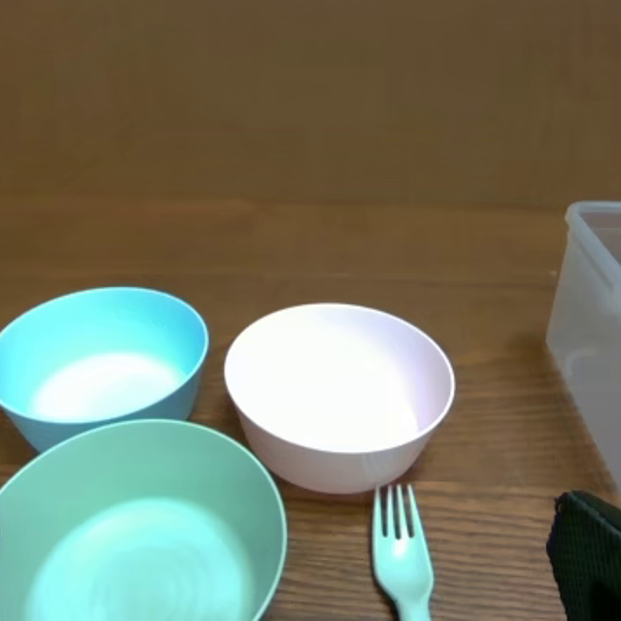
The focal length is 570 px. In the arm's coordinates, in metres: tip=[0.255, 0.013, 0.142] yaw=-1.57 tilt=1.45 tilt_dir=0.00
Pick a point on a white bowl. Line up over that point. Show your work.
White bowl: at (340, 376)
Going straight down, the gripper lands: below the image
Offset right in the image: about 0.041 m
Offset up in the image: about 0.205 m
Image right, in the arm's axes = (cos(yaw), sin(yaw)) = (cos(-1.57), sin(-1.57)) = (0.001, -1.000)
Image up, in the arm's axes = (-sin(yaw), cos(yaw)) = (1.000, 0.001)
Move = offset right * image right + offset up * image up = 0.041 * (0.001, -1.000) + 0.205 * (1.000, 0.001) = (0.205, -0.041) m
Target = tip + move = (0.255, 0.013) + (0.205, -0.041) = (0.460, -0.028) m
Distance to move = sqrt(0.205^2 + (-0.041)^2) = 0.209 m
Lined up before moving (within 0.02 m)? 0.209 >= 0.02, so no
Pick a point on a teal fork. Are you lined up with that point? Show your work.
Teal fork: at (402, 559)
Going straight down, the gripper lands: below the image
Offset right in the image: about 0.058 m
Offset up in the image: about 0.086 m
Image right, in the arm's axes = (cos(yaw), sin(yaw)) = (cos(-1.57), sin(-1.57)) = (0.001, -1.000)
Image up, in the arm's axes = (-sin(yaw), cos(yaw)) = (1.000, 0.001)
Move = offset right * image right + offset up * image up = 0.058 * (0.001, -1.000) + 0.086 * (1.000, 0.001) = (0.086, -0.058) m
Target = tip + move = (0.255, 0.013) + (0.086, -0.058) = (0.341, -0.045) m
Distance to move = sqrt(0.086^2 + (-0.058)^2) = 0.104 m
Lined up (within 0.02 m)? 0.104 >= 0.02, so no
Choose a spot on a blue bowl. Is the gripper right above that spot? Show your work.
Blue bowl: at (93, 362)
Going straight down, the gripper lands: below the image
Offset right in the image: about -0.115 m
Offset up in the image: about 0.221 m
Image right, in the arm's axes = (cos(yaw), sin(yaw)) = (cos(-1.57), sin(-1.57)) = (0.001, -1.000)
Image up, in the arm's axes = (-sin(yaw), cos(yaw)) = (1.000, 0.001)
Move = offset right * image right + offset up * image up = -0.115 * (0.001, -1.000) + 0.221 * (1.000, 0.001) = (0.221, 0.115) m
Target = tip + move = (0.255, 0.013) + (0.221, 0.115) = (0.476, 0.128) m
Distance to move = sqrt(0.221^2 + 0.115^2) = 0.249 m
Lined up (within 0.02 m)? 0.249 >= 0.02, so no
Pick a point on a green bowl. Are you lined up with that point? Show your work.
Green bowl: at (143, 526)
Going straight down, the gripper lands: below the image
Offset right in the image: about -0.059 m
Offset up in the image: about 0.103 m
Image right, in the arm's axes = (cos(yaw), sin(yaw)) = (cos(-1.57), sin(-1.57)) = (0.001, -1.000)
Image up, in the arm's axes = (-sin(yaw), cos(yaw)) = (1.000, 0.001)
Move = offset right * image right + offset up * image up = -0.059 * (0.001, -1.000) + 0.103 * (1.000, 0.001) = (0.103, 0.059) m
Target = tip + move = (0.255, 0.013) + (0.103, 0.059) = (0.358, 0.072) m
Distance to move = sqrt(0.103^2 + 0.059^2) = 0.119 m
Lined up (within 0.02 m)? 0.119 >= 0.02, so no
